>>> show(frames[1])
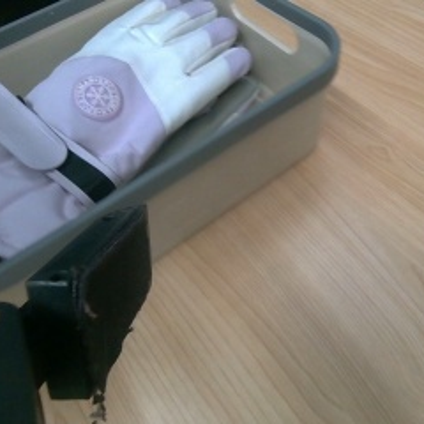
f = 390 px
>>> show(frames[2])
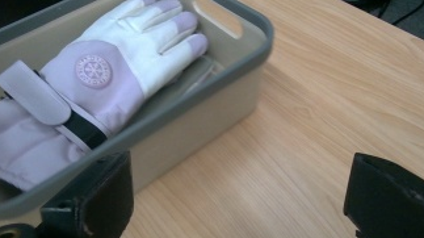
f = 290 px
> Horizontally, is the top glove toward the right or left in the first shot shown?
Left.
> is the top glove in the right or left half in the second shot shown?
Left.
